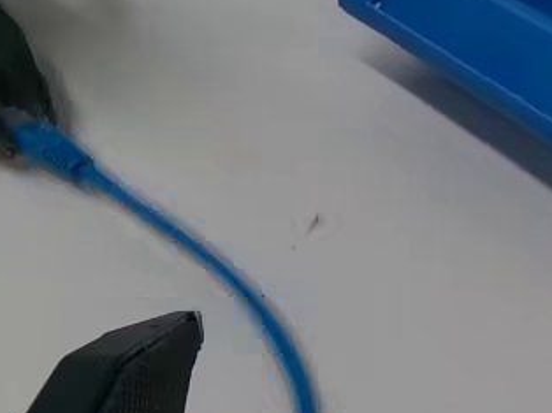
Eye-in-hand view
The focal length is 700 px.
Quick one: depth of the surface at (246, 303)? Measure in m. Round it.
0.20
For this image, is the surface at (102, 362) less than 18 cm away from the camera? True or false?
True
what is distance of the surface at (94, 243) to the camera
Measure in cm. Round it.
22
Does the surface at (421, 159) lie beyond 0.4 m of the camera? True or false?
False
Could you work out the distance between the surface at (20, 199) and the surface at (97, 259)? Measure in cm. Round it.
4
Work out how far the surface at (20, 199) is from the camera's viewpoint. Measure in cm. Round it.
24
